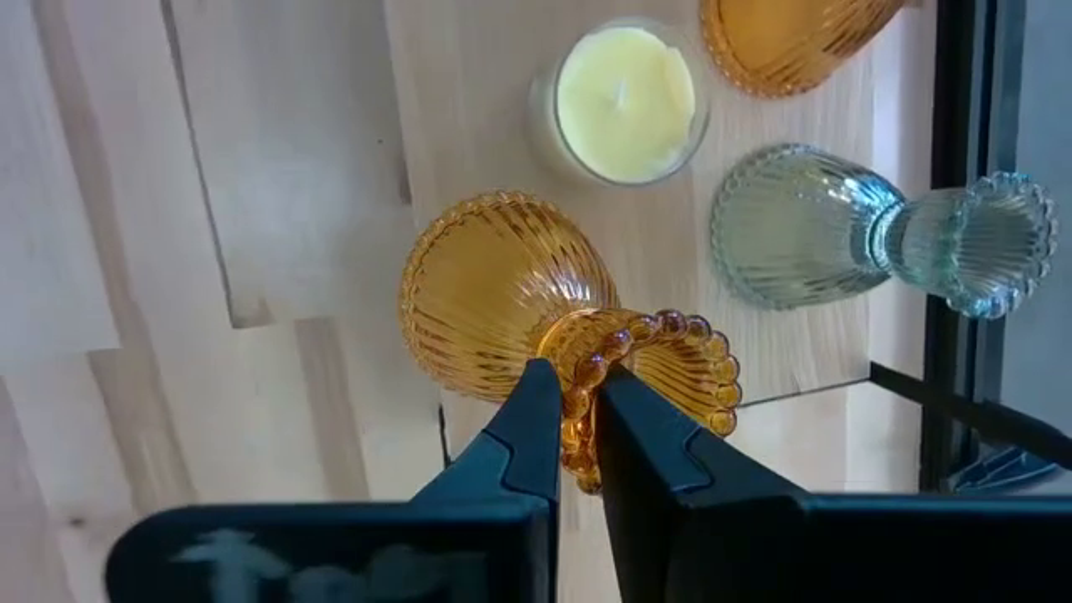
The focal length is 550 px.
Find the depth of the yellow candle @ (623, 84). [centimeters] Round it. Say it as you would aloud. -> eighteen centimetres
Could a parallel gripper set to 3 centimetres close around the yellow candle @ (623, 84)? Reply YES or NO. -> NO
